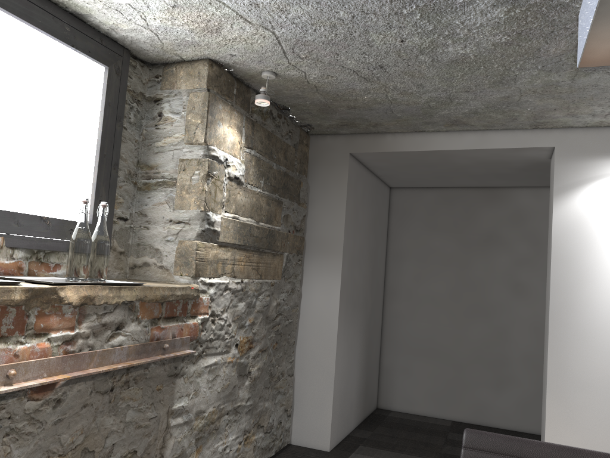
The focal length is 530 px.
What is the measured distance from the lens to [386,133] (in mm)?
3583

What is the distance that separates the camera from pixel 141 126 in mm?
2598

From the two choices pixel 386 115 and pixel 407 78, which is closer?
pixel 407 78

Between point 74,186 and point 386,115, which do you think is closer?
point 74,186

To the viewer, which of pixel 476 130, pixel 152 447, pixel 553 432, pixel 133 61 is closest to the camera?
pixel 152 447

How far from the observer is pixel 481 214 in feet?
15.1

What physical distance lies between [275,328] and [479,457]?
218cm

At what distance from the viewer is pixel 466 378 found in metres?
4.52

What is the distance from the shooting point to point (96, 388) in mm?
1852

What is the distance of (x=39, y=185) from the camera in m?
2.08

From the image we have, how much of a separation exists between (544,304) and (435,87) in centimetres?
252

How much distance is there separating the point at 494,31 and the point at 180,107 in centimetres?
144

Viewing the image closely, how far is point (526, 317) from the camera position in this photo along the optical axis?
440cm

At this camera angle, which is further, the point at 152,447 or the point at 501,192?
the point at 501,192

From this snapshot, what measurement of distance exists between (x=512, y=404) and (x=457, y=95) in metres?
2.83

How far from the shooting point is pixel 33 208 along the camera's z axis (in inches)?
81.0

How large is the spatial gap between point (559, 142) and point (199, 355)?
95.3 inches

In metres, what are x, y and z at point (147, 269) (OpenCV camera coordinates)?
(-0.75, 0.19, 2.52)

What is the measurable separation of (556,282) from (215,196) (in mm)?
2052

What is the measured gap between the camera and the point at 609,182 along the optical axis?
10.1 ft

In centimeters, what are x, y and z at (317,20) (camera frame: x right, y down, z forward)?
(5, -81, 207)

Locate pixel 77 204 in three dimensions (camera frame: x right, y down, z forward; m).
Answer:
(-0.97, -0.11, 2.27)

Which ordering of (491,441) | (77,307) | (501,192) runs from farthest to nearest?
(501,192)
(77,307)
(491,441)
